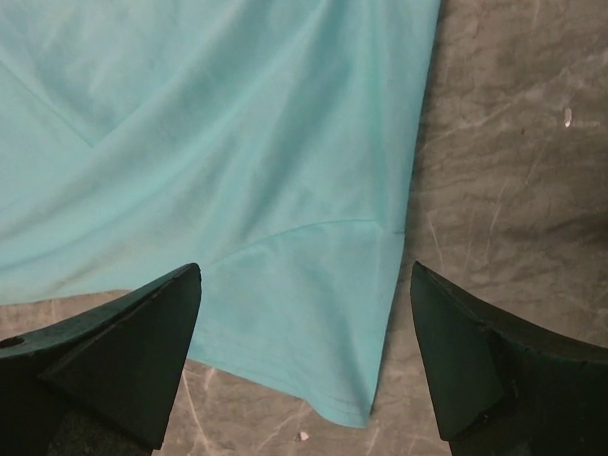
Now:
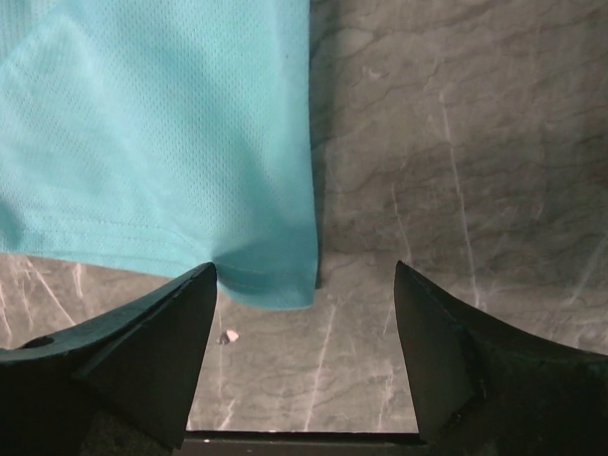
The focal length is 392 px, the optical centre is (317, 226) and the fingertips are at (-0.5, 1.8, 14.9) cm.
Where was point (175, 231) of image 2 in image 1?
[290, 363]
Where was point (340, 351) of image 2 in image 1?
out of view
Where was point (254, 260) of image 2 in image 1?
[334, 389]
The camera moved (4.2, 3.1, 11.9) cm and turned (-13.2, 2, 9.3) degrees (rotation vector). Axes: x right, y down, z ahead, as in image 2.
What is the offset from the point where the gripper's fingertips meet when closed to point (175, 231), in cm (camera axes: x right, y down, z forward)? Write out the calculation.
Same point in image 1: (290, 363)
Lens distortion: small
Without the rotation = (290, 363) rotated by (13.2, -2, -9.3) degrees = (292, 272)
Parallax in x = 292 − 175 = 117 px
Pixels from centre = 292 − 317 = -25 px
Depth = (focal length × move right − pixels from centre × move ahead) / parallax = (392 × 4.2 − (-25) × 11.9) / 117 = (1646.4 − (-297.5)) / 117 = 1943.9 / 117 = 16.6 cm
Right of the camera = (x − centre x) × depth / focal length = (175 − 317) × 16.6 / 392 = -6.0 cm
Down from the camera = (y − centre y) × depth / focal length = (231 − 226) × 16.6 / 392 = 0.2 cm
Offset = (right, down, depth) − fingertips = (-6.0, 0.2, 16.6) − (-0.5, 1.8, 14.9) = (-5.5, -1.6, 1.7) cm
Between the fingers? no
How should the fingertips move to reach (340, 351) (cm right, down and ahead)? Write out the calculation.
Same point in image 1: out of view, so can't triangulate
Estimated depth ≈ 18.4 cm
Right of the camera = (x − centre x) × depth / focal length = (340 − 317) × 18.4 / 392 = 1.1 cm
Down from the camera = (y − centre y) × depth / focal length = (351 − 226) × 18.4 / 392 = 5.9 cm
Offset = (right, down, depth) − fingertips = (1.1, 5.9, 18.4) − (-0.5, 1.8, 14.9) = (1.6, 4.1, 3.5) cm
Between the fingers? no
